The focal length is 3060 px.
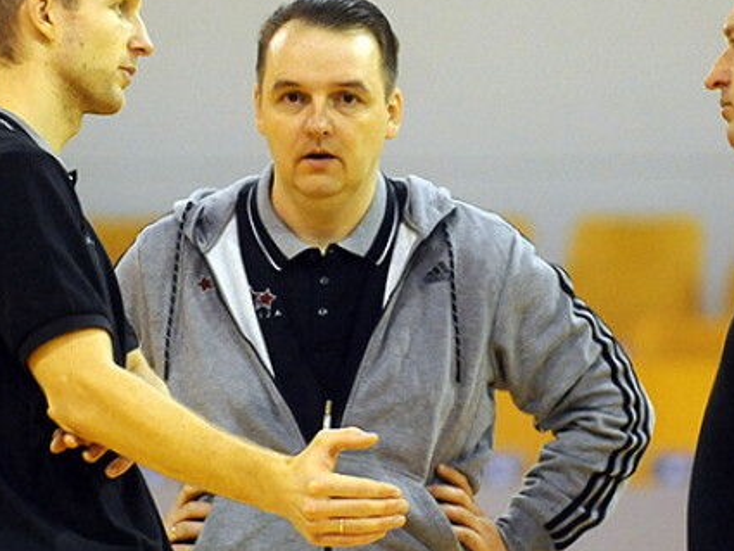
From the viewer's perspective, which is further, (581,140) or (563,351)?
(581,140)

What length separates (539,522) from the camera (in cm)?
670

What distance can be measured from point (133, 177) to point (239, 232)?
30.0 ft

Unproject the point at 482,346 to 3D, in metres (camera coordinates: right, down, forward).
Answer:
(0.25, 0.15, 6.50)

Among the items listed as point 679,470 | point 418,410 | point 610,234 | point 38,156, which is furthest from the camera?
point 610,234

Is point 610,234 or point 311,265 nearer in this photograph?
point 311,265

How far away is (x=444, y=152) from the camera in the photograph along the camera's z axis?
16.1 m

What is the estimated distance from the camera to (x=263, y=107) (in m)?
6.70

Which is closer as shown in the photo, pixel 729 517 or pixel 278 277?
pixel 729 517

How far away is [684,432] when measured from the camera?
43.3ft

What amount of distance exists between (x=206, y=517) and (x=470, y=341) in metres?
0.67

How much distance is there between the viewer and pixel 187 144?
16427 mm

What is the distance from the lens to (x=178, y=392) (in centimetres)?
650

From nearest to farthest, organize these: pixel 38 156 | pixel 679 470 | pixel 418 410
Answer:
pixel 38 156, pixel 418 410, pixel 679 470

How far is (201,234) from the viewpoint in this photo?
6.72 metres

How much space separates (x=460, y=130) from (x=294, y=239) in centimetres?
956

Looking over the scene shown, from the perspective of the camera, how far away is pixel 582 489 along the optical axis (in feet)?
21.9

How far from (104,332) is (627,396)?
207 cm

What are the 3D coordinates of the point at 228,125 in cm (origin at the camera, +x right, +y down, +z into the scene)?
(-74, -81, 1641)

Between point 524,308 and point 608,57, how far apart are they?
31.8ft

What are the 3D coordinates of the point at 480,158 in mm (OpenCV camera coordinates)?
(597, -615, 16011)

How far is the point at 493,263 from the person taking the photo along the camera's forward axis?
664 centimetres

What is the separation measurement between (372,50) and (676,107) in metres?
9.37
